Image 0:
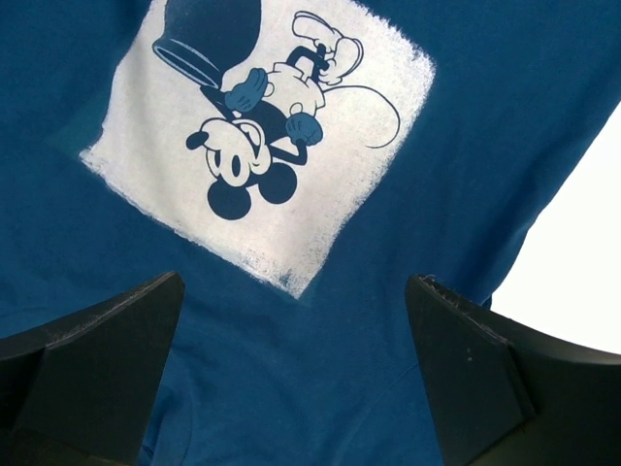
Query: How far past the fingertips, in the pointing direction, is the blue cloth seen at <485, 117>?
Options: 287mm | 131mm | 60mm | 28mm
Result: 131mm
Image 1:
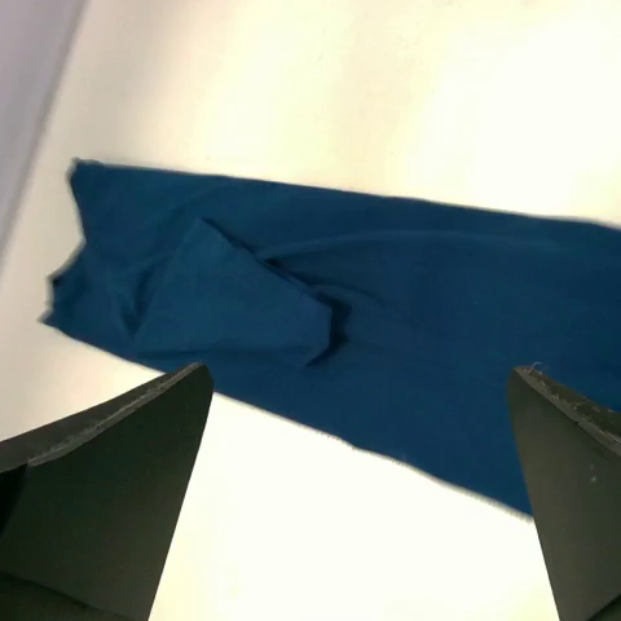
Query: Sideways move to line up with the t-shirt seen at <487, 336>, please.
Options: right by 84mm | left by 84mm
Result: right by 84mm
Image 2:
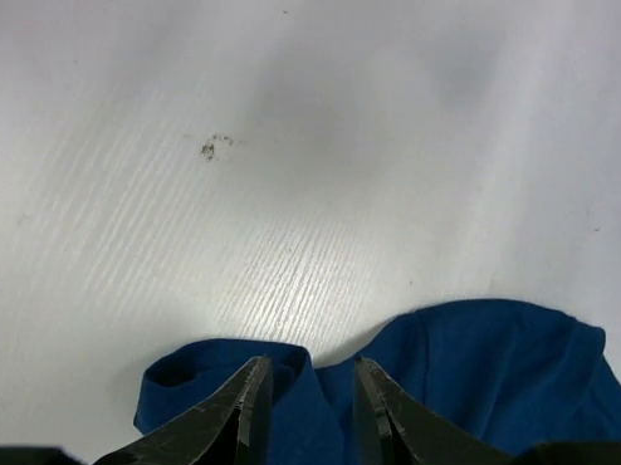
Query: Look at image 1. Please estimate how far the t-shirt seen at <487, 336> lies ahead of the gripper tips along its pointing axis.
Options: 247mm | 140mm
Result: 140mm
